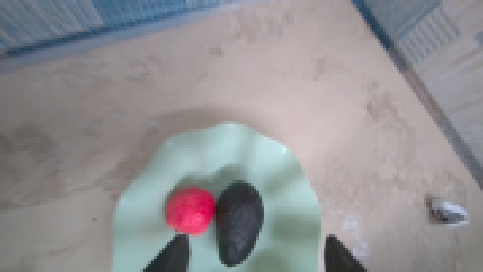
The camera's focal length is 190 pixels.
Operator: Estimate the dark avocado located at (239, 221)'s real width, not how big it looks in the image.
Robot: 5.8 cm
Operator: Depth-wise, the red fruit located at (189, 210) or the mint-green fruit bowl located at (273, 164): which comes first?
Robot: the red fruit
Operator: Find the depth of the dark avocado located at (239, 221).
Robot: 22.4 cm
